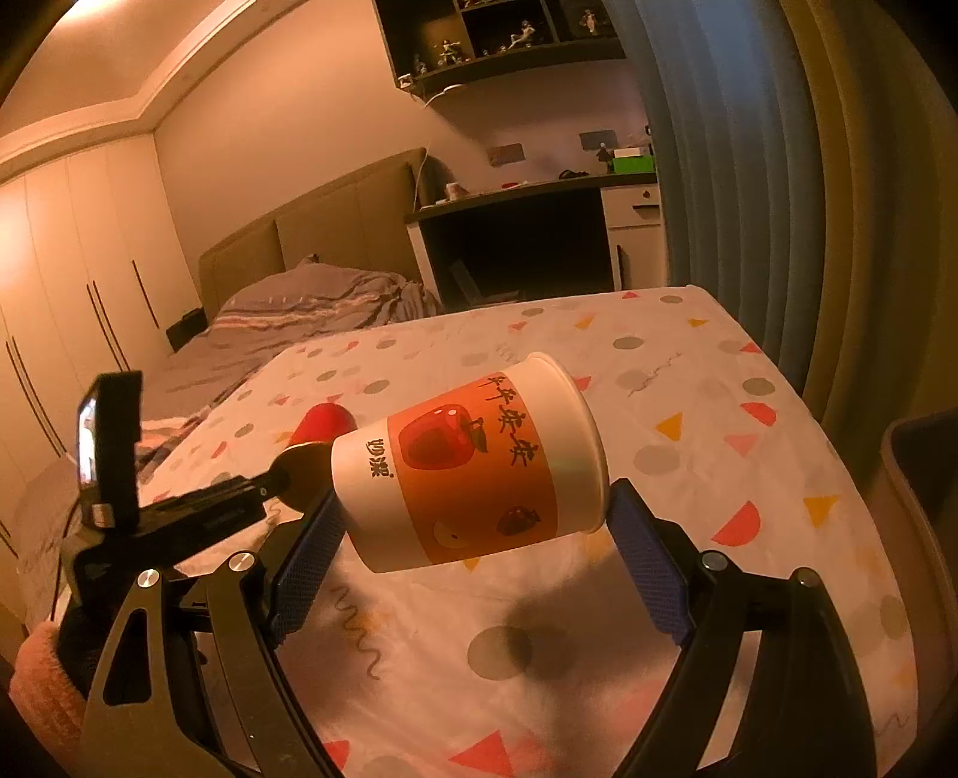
The white-and-orange cup located at (x=473, y=473) is how far from the camera, in cm? Leave out the unit. 9.7
I need the width of the white-and-orange cup located at (x=473, y=473). Give it in cm. Leave out the unit. 5.1
